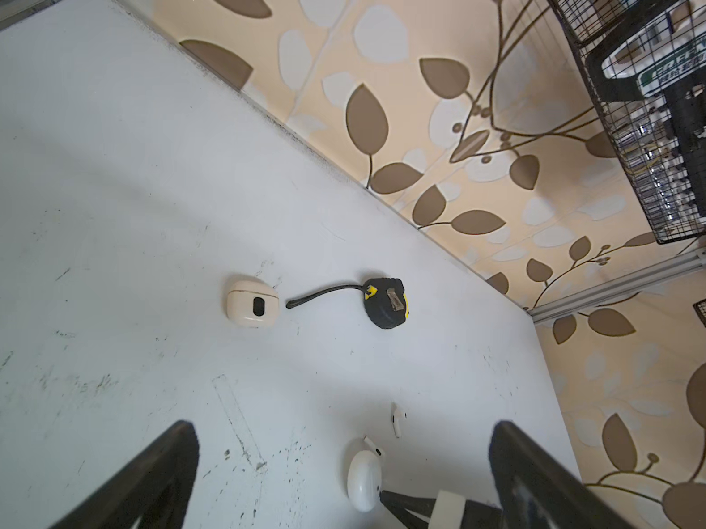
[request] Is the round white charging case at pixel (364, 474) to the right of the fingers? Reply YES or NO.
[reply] YES
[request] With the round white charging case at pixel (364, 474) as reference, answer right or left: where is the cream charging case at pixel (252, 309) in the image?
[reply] Left
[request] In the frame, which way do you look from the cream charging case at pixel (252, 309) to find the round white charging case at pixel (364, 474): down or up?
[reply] Down
